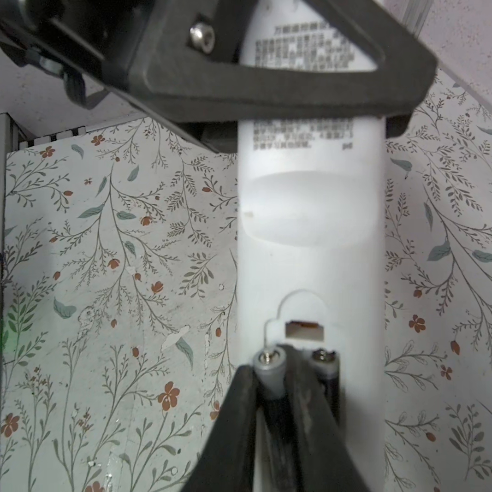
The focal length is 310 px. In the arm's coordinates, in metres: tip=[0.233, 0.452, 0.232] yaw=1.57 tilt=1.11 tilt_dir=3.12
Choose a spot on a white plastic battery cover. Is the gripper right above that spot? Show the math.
White plastic battery cover: pixel (311, 164)
Spot straight below the gripper: (271, 384)
Gap right in the picture ≈ 0.012 m
Gap up in the picture ≈ 0.051 m
Picture right, in the arm's axes = (cos(yaw), sin(yaw)) = (cos(1.57), sin(1.57)) = (0.001, 1.000)
Picture up, in the arm's axes = (-sin(yaw), cos(yaw)) = (-1.000, 0.001)
Move = gap right · picture right + gap up · picture up = 0.012 · (0.001, 1.000) + 0.051 · (-1.000, 0.001) = (-0.051, 0.012) m
Goal = tip + move = (0.233, 0.452) + (-0.051, 0.012) = (0.182, 0.464) m
Distance to move = √((-0.051)² + 0.012²) = 0.052 m
Lined up (within 0.02 m)? 0.052 ≥ 0.02, so no
